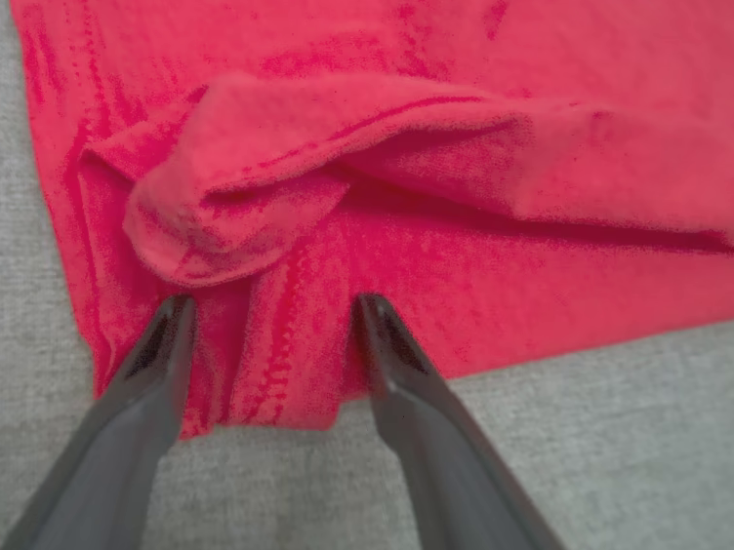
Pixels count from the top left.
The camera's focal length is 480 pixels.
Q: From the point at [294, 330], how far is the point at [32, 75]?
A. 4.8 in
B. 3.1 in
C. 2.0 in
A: B.
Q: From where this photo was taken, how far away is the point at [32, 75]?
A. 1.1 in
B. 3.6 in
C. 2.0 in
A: B.
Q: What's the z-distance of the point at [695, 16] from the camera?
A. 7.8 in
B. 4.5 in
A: A.
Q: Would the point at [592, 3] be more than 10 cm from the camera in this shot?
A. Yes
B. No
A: A.
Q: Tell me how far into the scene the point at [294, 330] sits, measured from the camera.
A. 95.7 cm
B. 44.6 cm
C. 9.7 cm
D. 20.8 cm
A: C.
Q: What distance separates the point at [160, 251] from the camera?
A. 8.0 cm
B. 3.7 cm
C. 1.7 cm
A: A.
